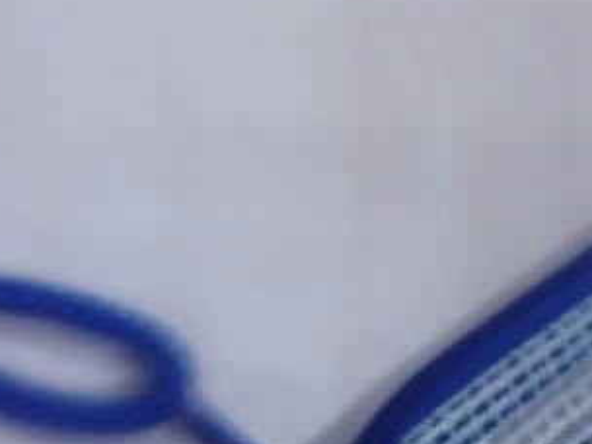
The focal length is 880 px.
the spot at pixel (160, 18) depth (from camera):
106 millimetres
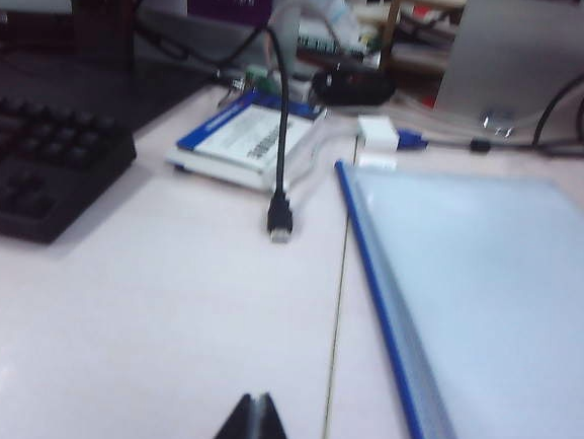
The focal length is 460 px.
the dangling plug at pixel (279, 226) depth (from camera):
357 millimetres
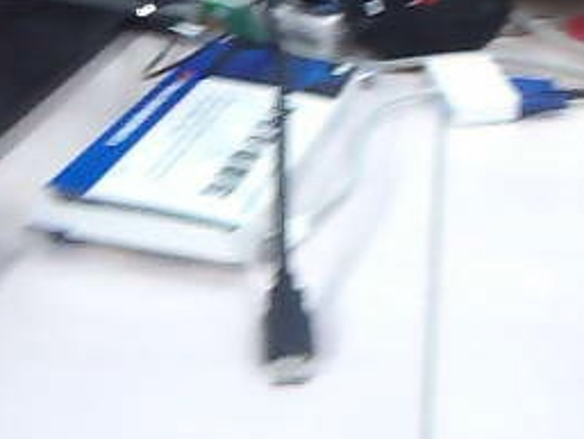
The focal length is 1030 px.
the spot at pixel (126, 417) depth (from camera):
385 millimetres
